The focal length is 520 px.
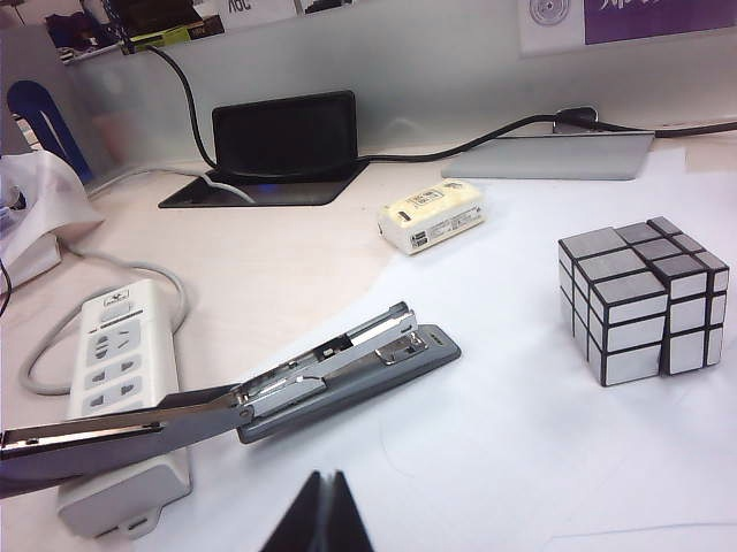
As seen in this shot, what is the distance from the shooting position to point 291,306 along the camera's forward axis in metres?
0.409

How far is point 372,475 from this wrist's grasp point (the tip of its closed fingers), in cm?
17.7

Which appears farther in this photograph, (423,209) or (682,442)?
(423,209)

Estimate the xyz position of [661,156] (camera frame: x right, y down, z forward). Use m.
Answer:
(0.254, -0.104, 0.466)

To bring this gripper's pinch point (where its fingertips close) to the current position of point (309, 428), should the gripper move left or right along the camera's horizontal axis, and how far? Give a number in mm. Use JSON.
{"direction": "left", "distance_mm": 28}

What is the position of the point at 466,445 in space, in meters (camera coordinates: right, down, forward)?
(0.046, 0.086, 0.262)

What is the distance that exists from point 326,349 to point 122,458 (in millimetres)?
113

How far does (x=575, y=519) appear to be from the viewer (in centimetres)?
21.9

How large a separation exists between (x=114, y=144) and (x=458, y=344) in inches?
30.49

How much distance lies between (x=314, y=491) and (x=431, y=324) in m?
0.250

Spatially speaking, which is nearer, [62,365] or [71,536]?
[71,536]

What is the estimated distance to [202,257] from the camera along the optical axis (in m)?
0.524

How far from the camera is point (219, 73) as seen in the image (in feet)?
2.301

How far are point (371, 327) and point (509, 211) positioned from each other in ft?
0.687

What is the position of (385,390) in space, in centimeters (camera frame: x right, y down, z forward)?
(0.6, 6.8, 30.5)

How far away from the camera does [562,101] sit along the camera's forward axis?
0.548 m

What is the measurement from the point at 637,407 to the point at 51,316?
49.5 cm

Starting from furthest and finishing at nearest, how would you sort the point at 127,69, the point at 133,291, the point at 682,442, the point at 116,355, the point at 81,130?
the point at 81,130 → the point at 127,69 → the point at 133,291 → the point at 116,355 → the point at 682,442

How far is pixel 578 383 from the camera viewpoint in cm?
27.8

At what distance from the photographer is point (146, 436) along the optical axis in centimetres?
25.3

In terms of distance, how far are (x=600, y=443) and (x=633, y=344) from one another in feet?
0.164

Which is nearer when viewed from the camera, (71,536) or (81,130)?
(71,536)

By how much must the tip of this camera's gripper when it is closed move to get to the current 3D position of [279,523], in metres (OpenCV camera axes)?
(-0.034, 0.074, 0.139)

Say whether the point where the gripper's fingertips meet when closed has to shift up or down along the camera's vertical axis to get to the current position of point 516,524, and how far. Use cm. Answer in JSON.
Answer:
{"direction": "down", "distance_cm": 6.9}

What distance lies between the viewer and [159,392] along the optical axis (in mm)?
303

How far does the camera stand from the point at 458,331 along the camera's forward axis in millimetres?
336

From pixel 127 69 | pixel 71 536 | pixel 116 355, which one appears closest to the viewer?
pixel 71 536
